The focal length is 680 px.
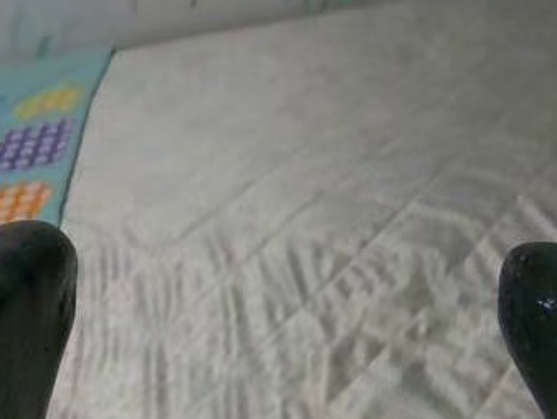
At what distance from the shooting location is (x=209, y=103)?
1033 mm

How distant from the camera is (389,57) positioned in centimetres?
108.3

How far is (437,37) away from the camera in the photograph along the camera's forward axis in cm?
112.8

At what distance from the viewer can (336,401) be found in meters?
0.530

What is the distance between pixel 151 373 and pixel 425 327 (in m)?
0.240

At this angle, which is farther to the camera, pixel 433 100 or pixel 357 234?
pixel 433 100

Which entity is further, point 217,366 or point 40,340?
point 217,366

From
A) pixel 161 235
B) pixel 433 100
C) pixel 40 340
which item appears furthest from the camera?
pixel 433 100

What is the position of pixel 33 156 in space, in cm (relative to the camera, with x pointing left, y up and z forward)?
(35.2, 7.6, 96.1)

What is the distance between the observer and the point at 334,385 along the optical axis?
21.40 inches

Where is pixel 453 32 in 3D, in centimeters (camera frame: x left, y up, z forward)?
(-28.9, 29.1, 113.2)

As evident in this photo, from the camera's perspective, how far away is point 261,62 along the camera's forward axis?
3.760 ft

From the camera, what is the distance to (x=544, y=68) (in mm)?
976

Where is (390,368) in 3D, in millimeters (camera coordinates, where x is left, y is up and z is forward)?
(-91, -129, 551)

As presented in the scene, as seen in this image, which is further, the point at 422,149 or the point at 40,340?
the point at 422,149

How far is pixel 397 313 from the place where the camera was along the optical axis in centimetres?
60.2

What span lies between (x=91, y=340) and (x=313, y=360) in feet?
0.698

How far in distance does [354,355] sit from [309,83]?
56.5 centimetres

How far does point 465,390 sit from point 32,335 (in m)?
0.488

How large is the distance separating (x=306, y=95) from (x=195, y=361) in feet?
1.738

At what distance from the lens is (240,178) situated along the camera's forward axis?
836 mm

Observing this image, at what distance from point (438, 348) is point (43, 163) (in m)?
0.623

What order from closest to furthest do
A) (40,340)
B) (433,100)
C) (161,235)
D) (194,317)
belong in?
1. (40,340)
2. (194,317)
3. (161,235)
4. (433,100)
